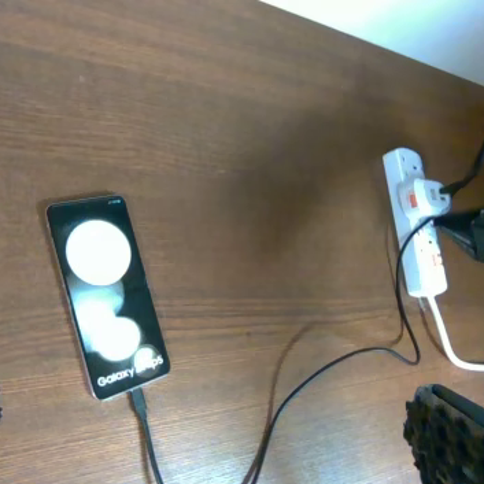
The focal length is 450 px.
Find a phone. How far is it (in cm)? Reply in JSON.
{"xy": [115, 320], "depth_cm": 37.6}
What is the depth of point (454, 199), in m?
0.722
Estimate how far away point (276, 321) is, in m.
0.472
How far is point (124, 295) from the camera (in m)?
0.385
